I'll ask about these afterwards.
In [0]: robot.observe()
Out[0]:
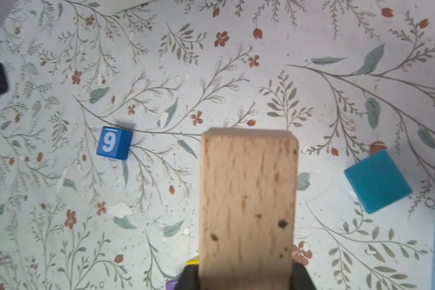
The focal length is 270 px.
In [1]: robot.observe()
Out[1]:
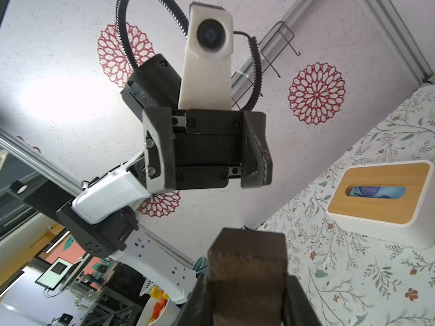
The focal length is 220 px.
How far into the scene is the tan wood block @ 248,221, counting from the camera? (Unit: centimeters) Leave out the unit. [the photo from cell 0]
7.9
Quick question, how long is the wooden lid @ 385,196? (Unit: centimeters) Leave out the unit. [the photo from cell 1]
15.7
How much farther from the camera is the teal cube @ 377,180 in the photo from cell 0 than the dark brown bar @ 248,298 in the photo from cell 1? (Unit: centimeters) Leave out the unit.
8.9
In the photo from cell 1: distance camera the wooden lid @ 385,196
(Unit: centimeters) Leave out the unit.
38.5
